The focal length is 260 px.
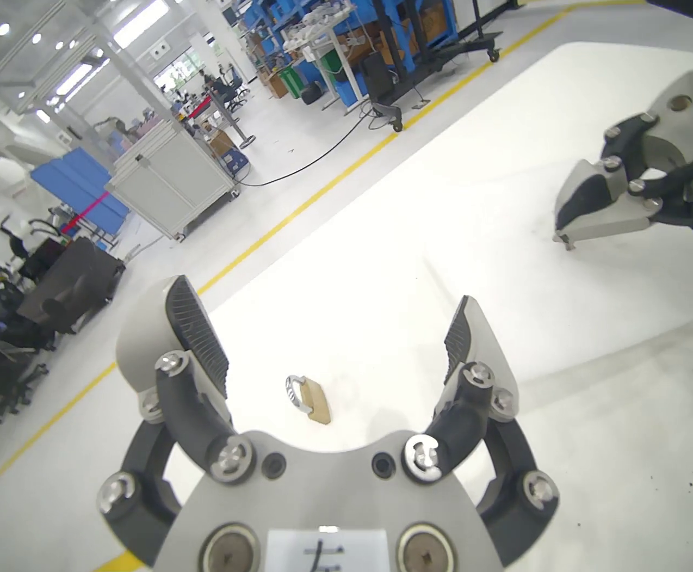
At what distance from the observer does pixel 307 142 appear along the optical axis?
284.2cm

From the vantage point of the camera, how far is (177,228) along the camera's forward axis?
9.571 ft

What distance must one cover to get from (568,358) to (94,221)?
7492mm

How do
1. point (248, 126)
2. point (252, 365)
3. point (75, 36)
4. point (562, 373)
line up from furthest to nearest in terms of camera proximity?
point (248, 126), point (75, 36), point (252, 365), point (562, 373)

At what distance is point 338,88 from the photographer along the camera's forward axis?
8.970 feet

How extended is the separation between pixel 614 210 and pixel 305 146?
3.071 m

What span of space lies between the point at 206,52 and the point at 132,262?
5.810 meters

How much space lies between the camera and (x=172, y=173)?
2556mm

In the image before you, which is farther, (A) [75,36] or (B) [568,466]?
(A) [75,36]

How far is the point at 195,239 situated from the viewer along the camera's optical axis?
282.0 centimetres

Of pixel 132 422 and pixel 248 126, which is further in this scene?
pixel 248 126

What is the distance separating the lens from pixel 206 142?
3061 mm

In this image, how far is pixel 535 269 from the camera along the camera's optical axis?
0.850ft

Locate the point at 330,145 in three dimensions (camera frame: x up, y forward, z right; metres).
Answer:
(1.352, 2.479, -0.149)

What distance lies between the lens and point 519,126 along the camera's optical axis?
1.251ft

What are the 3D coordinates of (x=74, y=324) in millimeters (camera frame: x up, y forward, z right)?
(-532, 3212, -3731)

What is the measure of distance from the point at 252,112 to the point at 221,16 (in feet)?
9.132
